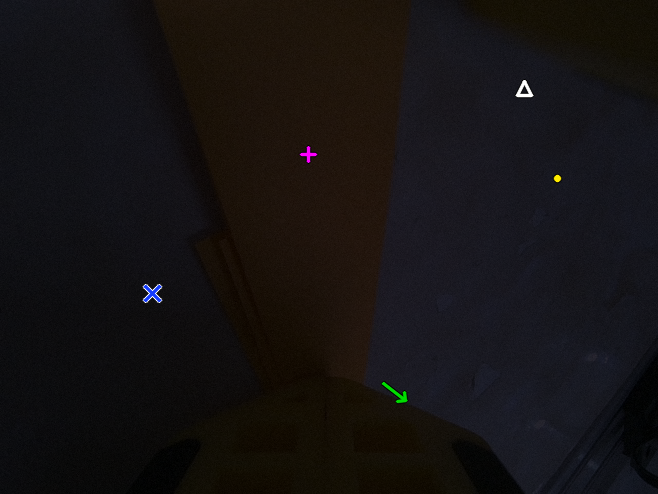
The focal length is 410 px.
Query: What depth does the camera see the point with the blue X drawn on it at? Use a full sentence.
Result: The scene depth at the point with the blue X drawn on it is 6.8 centimetres.
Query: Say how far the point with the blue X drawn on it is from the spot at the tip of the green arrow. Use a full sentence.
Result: distance from the point with the blue X drawn on it to the spot at the tip of the green arrow is roughly 7.9 centimetres
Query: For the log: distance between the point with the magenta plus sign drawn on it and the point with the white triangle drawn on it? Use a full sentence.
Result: Measured in 3D, the distance from the point with the magenta plus sign drawn on it to the point with the white triangle drawn on it is 7.4 centimetres.
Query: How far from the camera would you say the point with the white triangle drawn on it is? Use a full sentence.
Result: In this image, the depth of the point with the white triangle drawn on it is roughly 11.1 centimetres.
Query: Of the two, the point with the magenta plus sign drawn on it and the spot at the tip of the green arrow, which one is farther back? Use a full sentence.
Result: Seen from the camera, of the point with the magenta plus sign drawn on it and the spot at the tip of the green arrow the further one is the spot at the tip of the green arrow.
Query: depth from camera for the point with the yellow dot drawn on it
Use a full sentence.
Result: From the lens, the point with the yellow dot drawn on it is about 13.2 centimetres away.
